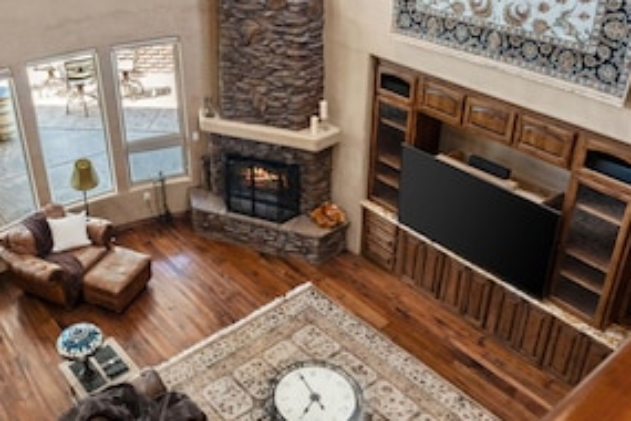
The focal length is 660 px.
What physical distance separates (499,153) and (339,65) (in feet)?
6.13

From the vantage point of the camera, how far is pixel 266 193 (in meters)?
7.79

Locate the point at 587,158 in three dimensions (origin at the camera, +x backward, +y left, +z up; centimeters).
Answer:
(-554, -212, 44)

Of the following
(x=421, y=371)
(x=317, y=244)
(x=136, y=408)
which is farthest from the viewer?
(x=317, y=244)

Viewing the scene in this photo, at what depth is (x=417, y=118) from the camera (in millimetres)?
6621

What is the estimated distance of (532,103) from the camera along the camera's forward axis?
221 inches

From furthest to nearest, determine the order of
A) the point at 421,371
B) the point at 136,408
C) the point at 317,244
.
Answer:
1. the point at 317,244
2. the point at 421,371
3. the point at 136,408

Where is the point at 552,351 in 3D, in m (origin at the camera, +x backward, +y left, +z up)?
(-6.38, -2.06, -1.22)

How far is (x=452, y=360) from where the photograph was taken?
21.6 feet

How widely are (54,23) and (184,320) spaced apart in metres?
3.36

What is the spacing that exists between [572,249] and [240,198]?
3.63 metres

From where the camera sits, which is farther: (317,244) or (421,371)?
(317,244)

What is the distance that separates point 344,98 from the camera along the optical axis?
23.7 feet

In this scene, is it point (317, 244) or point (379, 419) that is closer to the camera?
point (379, 419)

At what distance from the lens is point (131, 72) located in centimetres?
782

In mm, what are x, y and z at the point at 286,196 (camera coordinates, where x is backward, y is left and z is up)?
(-7746, 366, 189)

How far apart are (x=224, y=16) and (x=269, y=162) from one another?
5.67ft

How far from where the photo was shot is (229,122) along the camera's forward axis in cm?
755

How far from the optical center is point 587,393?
805mm

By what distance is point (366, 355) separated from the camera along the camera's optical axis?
21.5 feet

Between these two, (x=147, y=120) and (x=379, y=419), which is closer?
(x=379, y=419)

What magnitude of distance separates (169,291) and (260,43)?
2.87 m

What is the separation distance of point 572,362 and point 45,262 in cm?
513
